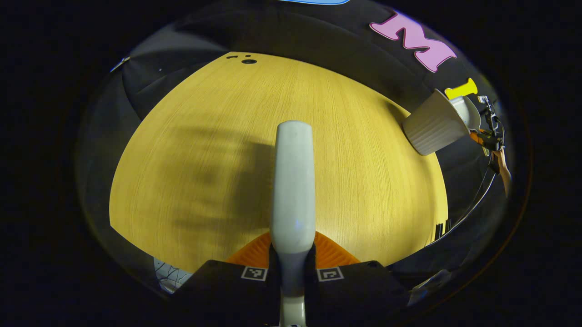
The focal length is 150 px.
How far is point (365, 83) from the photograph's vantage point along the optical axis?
0.501m

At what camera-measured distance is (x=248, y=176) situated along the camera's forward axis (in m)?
0.220

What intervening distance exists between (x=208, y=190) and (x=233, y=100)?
0.741ft

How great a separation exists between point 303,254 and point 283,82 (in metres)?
0.434

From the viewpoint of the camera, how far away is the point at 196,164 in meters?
0.204

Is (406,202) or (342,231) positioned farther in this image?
(406,202)

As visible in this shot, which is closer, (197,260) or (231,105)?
(197,260)

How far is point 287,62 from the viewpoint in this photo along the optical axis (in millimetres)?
424

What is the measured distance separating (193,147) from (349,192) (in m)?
0.303

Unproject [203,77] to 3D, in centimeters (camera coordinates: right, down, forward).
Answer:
(-25.0, -28.9, 29.1)

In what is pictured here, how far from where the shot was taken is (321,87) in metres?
0.386

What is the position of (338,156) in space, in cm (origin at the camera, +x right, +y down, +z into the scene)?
(10.0, -2.3, 28.6)

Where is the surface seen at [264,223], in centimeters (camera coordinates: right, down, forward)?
(-3.8, 9.6, 19.7)

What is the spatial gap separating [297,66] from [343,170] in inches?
18.29

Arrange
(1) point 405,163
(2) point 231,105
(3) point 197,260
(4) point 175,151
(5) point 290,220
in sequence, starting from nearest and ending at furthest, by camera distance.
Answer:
(5) point 290,220
(3) point 197,260
(4) point 175,151
(2) point 231,105
(1) point 405,163

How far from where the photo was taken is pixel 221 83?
294 millimetres

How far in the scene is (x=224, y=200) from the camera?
195mm

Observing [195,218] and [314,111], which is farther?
[314,111]

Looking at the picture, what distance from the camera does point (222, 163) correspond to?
0.218 metres

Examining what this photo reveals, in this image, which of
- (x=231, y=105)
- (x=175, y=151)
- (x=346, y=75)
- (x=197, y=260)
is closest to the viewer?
(x=197, y=260)

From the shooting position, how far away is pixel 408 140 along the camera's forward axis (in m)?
0.424

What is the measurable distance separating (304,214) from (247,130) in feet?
0.686

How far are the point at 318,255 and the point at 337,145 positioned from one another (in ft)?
0.847
